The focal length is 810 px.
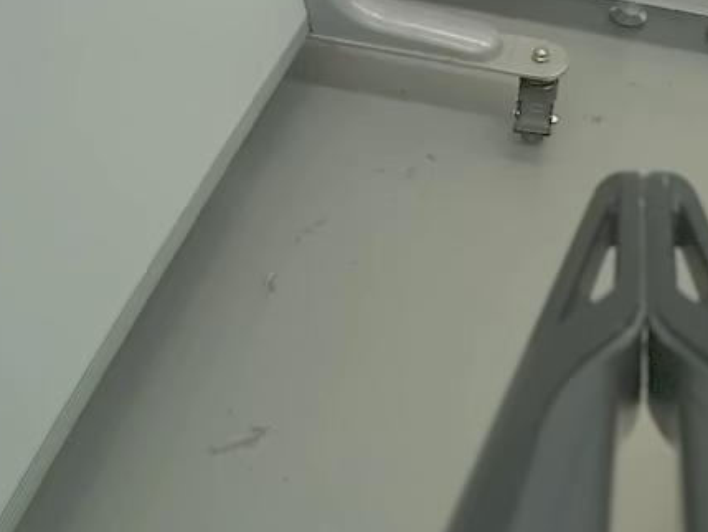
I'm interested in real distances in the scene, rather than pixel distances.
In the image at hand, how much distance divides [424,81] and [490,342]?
0.27 m

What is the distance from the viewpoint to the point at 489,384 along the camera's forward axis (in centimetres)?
55.2

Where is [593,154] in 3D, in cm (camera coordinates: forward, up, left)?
(66.0, 9.2, -19.7)

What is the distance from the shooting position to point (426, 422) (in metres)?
0.54

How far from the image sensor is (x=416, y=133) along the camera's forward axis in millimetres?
689

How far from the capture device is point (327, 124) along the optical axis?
0.70 m

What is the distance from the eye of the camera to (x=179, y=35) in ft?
1.59

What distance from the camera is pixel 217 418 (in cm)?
56.4

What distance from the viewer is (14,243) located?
407mm

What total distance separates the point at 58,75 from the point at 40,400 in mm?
159

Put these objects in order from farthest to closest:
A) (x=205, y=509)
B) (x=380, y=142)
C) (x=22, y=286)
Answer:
(x=380, y=142)
(x=205, y=509)
(x=22, y=286)

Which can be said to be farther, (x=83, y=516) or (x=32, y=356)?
(x=83, y=516)

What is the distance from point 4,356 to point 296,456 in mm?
184

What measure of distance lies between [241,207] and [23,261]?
0.834ft

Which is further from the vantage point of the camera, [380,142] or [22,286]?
[380,142]

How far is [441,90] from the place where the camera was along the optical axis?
0.72m

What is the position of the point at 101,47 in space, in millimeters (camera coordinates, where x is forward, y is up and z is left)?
(426, 106, 116)

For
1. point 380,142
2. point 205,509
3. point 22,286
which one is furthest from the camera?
point 380,142

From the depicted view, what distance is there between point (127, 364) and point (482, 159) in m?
0.29

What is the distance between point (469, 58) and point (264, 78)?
0.15 metres

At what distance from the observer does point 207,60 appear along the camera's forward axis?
0.53 m

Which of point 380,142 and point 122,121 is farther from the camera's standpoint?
point 380,142

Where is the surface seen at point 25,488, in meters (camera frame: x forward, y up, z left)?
(0.463, -0.104, 0.149)
